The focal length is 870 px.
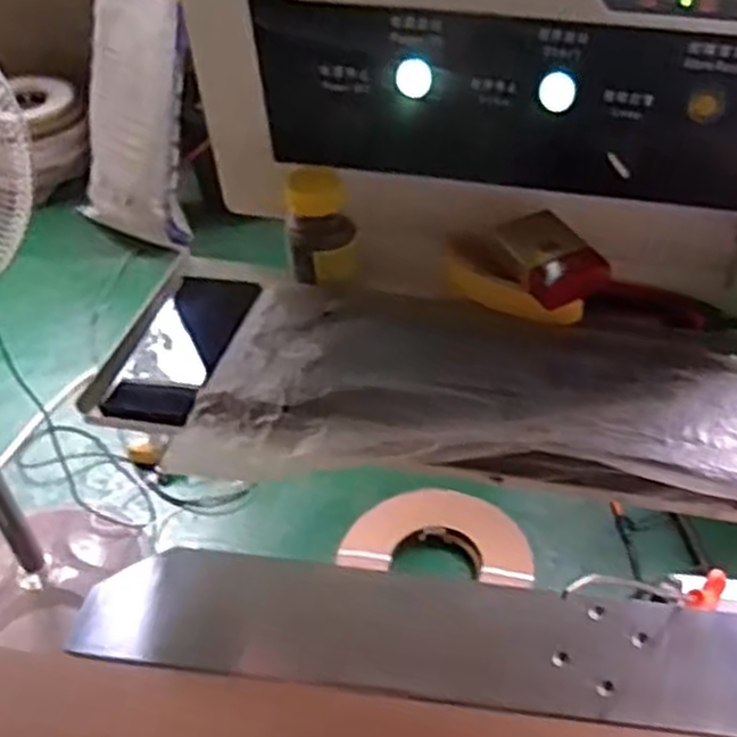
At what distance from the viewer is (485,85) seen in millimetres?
690

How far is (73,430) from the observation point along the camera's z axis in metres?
2.131

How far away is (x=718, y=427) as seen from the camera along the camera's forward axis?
56.1 centimetres

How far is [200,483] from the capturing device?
2027mm

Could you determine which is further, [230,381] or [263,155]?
[263,155]

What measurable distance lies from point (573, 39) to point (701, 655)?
47.9cm

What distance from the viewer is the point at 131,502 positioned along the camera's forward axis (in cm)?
196.2

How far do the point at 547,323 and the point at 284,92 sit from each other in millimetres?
290

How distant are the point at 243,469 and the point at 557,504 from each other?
139.8 cm

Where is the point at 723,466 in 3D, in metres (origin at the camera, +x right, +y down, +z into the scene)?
(0.229, 0.063, 0.534)

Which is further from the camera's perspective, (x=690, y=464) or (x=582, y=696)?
(x=582, y=696)

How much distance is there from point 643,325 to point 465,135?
0.696ft

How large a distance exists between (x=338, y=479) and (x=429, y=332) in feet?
4.711

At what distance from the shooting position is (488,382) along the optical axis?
0.644m

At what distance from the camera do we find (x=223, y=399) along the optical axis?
64.9 centimetres

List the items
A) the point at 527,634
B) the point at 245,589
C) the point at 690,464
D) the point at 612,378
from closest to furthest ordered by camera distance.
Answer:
the point at 690,464 < the point at 612,378 < the point at 527,634 < the point at 245,589

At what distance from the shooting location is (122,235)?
2.844 metres

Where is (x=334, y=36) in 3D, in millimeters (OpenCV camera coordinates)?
(-22, -254, 719)

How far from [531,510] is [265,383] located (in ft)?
4.437

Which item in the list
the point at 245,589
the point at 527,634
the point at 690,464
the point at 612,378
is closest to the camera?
the point at 690,464

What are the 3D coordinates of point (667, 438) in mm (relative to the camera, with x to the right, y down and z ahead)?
(195, 46, 547)

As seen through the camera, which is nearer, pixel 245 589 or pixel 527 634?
pixel 527 634

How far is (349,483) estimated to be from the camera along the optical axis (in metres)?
2.092
